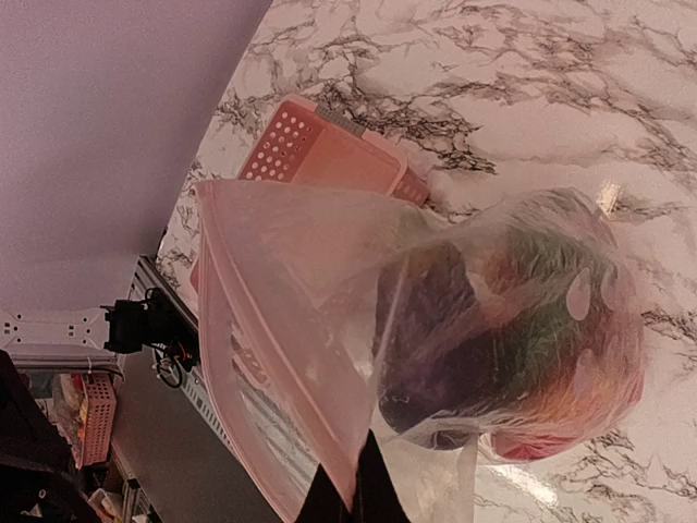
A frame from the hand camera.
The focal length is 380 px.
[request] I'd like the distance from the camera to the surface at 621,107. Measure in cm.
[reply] 28.2 centimetres
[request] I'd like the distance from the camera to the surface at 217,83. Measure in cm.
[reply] 69.3 centimetres
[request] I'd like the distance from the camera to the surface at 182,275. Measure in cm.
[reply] 66.1 centimetres
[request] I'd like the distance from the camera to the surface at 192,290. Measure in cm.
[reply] 63.7 centimetres
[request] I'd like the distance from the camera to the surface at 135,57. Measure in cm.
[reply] 56.0 centimetres
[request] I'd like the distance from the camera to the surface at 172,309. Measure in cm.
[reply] 64.6 centimetres
